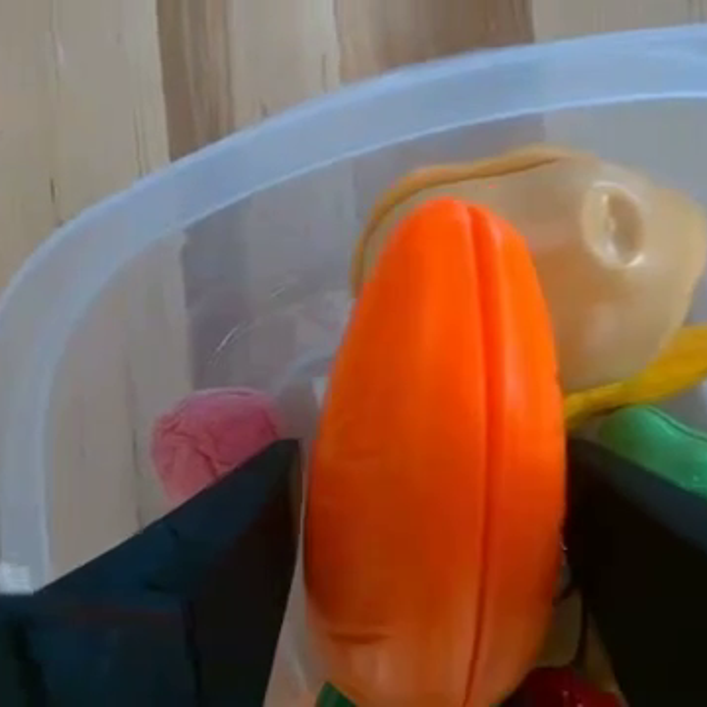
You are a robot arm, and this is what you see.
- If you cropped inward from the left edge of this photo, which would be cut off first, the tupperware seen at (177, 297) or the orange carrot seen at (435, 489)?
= the tupperware
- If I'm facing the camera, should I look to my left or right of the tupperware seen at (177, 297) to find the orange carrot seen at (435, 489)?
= left
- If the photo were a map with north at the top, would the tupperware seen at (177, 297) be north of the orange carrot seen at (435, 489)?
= yes
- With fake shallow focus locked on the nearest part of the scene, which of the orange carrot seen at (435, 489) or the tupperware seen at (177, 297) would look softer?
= the tupperware
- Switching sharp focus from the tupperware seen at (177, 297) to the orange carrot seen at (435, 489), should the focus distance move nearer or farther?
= nearer
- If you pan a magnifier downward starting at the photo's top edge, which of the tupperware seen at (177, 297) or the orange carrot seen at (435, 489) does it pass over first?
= the tupperware
